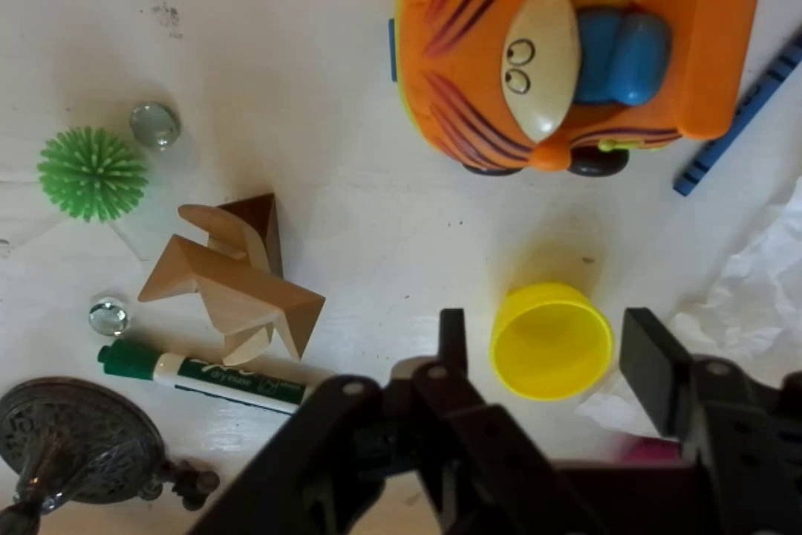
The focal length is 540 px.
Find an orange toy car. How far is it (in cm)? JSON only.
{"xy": [564, 67], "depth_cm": 16.9}
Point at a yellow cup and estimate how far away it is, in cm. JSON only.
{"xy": [552, 348], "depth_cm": 28.6}
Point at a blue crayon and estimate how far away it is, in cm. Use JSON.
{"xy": [751, 107], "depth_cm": 23.8}
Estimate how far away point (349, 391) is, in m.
0.115
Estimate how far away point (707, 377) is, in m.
0.124
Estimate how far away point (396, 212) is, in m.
0.262
